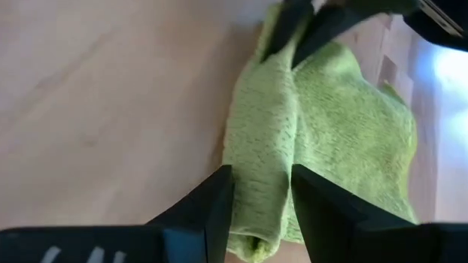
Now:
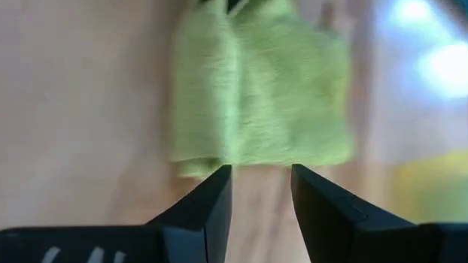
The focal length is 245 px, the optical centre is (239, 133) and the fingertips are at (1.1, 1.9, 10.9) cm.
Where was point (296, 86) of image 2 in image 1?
[356, 154]
